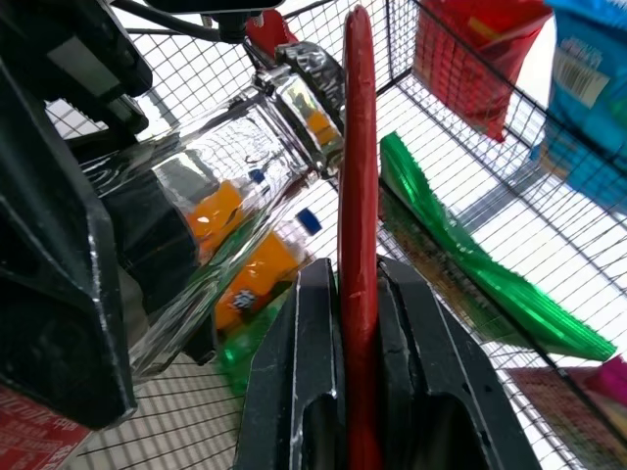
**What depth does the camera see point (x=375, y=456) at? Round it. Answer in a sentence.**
The camera sees point (x=375, y=456) at a depth of 6 cm.

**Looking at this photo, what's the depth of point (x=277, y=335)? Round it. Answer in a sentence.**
From the lens, point (x=277, y=335) is about 7 cm away.

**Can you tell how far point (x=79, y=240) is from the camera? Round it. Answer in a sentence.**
Seen from the camera, point (x=79, y=240) lies at a depth of 6 cm.

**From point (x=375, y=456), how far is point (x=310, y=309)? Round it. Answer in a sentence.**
The vector from point (x=375, y=456) to point (x=310, y=309) has a length of 3 cm.

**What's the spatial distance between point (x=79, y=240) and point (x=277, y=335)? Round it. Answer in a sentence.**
Point (x=79, y=240) and point (x=277, y=335) are 4 cm apart.

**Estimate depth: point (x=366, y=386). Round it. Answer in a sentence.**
Measured from the camera, point (x=366, y=386) is 6 cm away.

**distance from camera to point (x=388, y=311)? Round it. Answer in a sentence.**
From the lens, point (x=388, y=311) is about 7 cm away.

